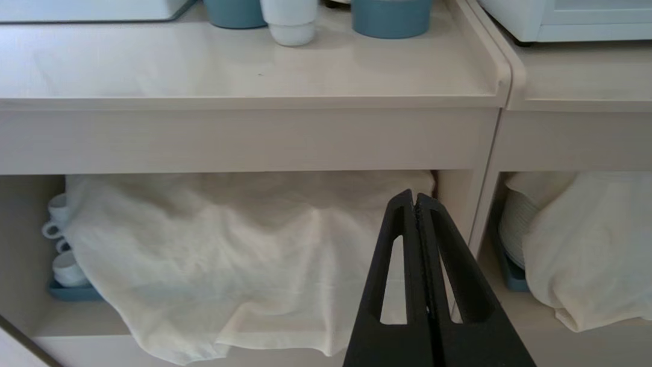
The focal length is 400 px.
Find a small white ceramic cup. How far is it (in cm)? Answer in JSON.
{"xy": [68, 273], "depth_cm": 77.2}
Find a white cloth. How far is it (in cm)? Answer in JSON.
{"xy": [223, 257], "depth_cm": 72.9}
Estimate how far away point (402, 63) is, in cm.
49.2
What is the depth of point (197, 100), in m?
0.421
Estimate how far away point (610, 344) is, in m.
0.840
